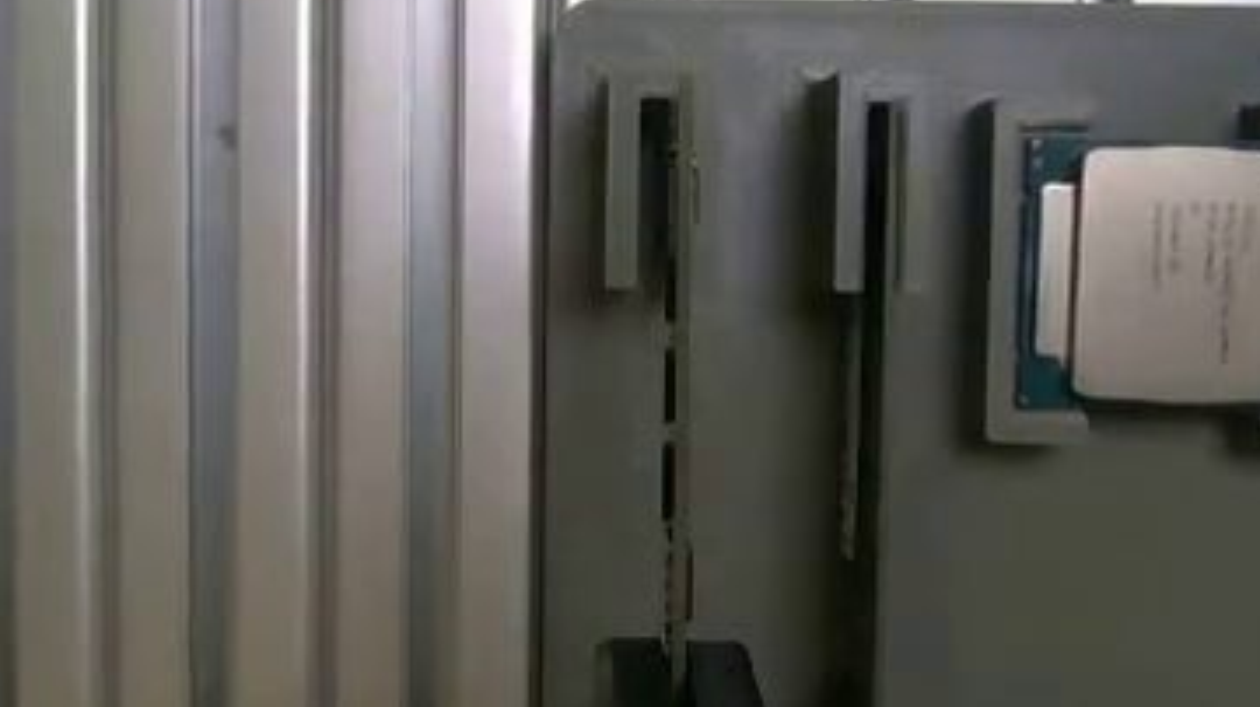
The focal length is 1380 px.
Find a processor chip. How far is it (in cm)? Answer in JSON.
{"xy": [1191, 313], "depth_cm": 22.6}
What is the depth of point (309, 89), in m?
0.25
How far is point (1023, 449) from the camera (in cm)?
24.1
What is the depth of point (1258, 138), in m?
0.23
